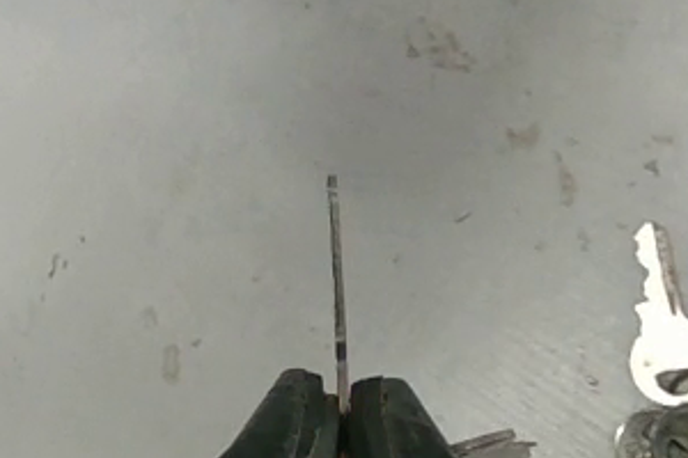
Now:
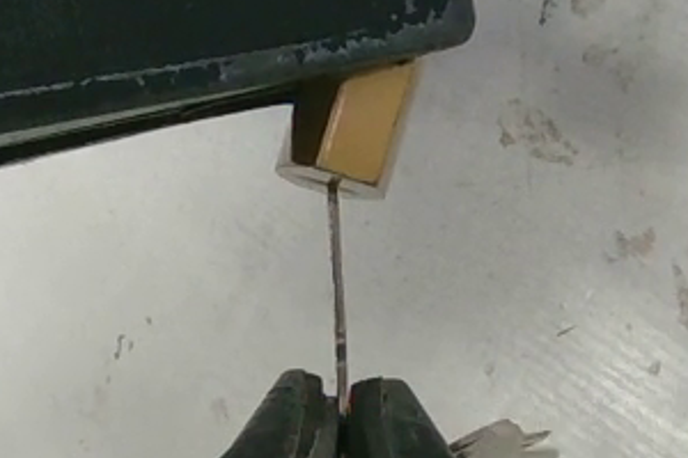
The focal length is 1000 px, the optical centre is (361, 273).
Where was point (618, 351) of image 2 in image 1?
[508, 232]
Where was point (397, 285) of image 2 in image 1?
[314, 188]
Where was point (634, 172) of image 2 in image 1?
[521, 75]
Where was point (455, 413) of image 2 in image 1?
[365, 299]
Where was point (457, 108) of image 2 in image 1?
[369, 28]
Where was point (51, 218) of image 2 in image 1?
out of view
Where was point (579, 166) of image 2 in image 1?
[474, 72]
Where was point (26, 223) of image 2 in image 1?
out of view
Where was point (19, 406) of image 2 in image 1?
out of view
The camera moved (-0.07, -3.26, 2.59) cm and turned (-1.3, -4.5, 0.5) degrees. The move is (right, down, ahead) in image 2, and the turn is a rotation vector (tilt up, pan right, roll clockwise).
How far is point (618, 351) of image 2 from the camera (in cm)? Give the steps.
Match in image 1: (508, 232)
Lens distortion: small
Corrected for the turn = (508, 232) rotated by (1.3, 4.5, -0.5) degrees = (589, 207)
Shift in y = 207 - 351 = -144 px
Pixels from centre = 207 - 273 = -66 px
Depth = (focal length * move down - pixels from centre * move ahead) / shift = (1000 * (-3.26) - (-66) * 2.59) / (-144) = (-3260 - (-170.94)) / (-144) = -3089.06 / (-144) = 21.5 cm
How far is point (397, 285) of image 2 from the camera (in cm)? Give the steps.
Match in image 1: (314, 188)
Lens distortion: small
Corrected for the turn = (314, 188) rotated by (1.3, 4.5, -0.5) degrees = (392, 165)
Shift in y = 165 - 285 = -120 px
Pixels from centre = 165 - 273 = -108 px
Depth = (focal length * move down - pixels from centre * move ahead) / shift = (1000 * (-3.26) - (-108) * 2.59) / (-120) = (-3260 - (-279.72)) / (-120) = -2980.28 / (-120) = 24.8 cm
